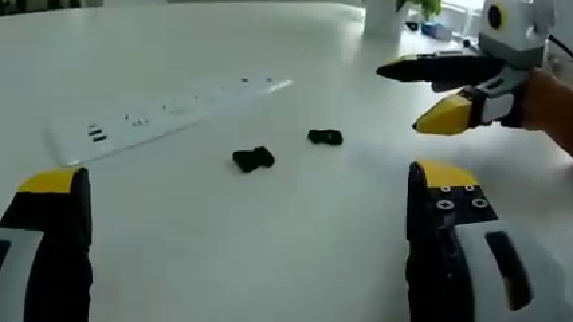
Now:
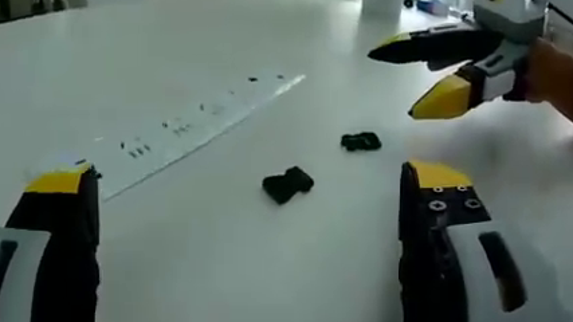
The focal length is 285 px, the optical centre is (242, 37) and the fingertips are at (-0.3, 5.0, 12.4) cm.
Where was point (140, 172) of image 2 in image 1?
[137, 139]
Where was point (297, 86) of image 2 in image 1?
[282, 89]
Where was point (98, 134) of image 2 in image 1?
[103, 113]
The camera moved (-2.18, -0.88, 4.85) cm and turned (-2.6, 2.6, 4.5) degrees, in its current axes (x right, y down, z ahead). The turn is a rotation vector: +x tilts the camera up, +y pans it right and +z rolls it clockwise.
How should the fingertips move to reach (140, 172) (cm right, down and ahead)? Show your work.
In image 1: (137, 139)
Lens distortion: too large to triangulate
Estimated depth: about 16.4 cm
Right of the camera: about -6.7 cm
Down from the camera: about 8.9 cm
Offset = (right, down, depth) - fingertips = (-6.7, 8.9, 16.4) - (-0.3, 5.0, 12.4) = (-6.4, 3.9, 4.0) cm
Between the fingers? no
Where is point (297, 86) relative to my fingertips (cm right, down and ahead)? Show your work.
In image 1: (282, 89)
Lens distortion: small
With the camera's turn undone = (282, 89) rotated by (2.6, -2.6, -4.5) degrees = (272, 73)
Disparity in x = 272 - 297 = -25 px
Pixels from centre = 272 - 242 = 30 px
Depth = (focal length * move right - pixels from centre * move ahead) / disparity = (285 * (-2.18) - 30 * 4.85) / (-25) = (-621.3 - 145.5) / (-25) = -766.8 / (-25) = 30.7 cm
Right of the camera: about 6.1 cm
Down from the camera: about 5.4 cm
Offset = (right, down, depth) - fingertips = (6.1, 5.4, 30.7) - (-0.3, 5.0, 12.4) = (6.4, 0.4, 18.3) cm
Between the fingers? no
